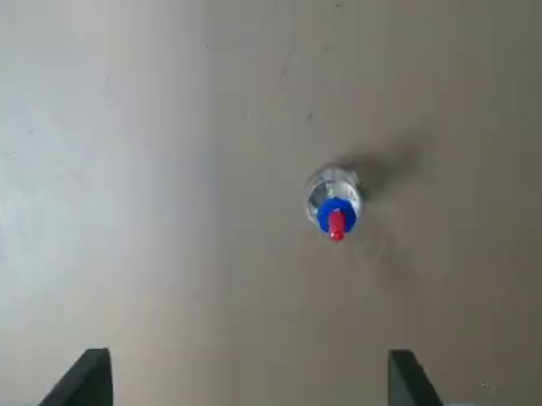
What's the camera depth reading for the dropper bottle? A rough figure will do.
about 429 millimeters

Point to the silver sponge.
I can't answer that: there isn't a silver sponge in the photo.

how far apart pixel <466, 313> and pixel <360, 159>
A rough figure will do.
about 233 millimeters

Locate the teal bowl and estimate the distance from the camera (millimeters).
I can't tell, because I don't see any teal bowl.

